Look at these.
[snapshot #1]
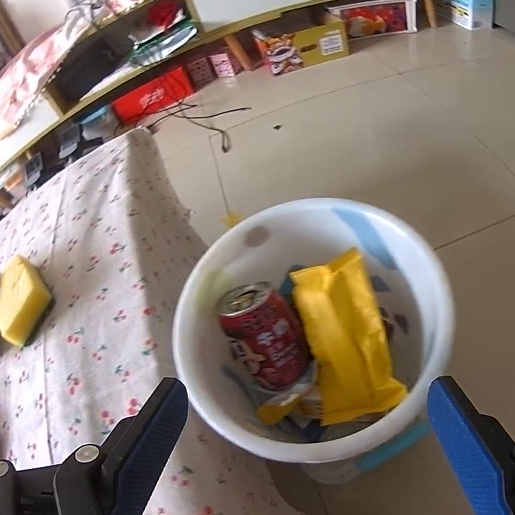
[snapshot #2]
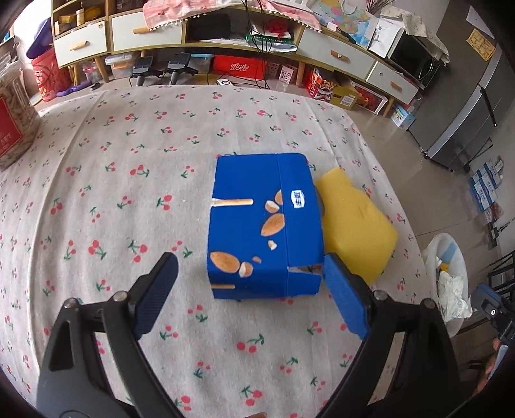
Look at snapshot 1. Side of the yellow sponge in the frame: left.
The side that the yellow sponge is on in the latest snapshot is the right.
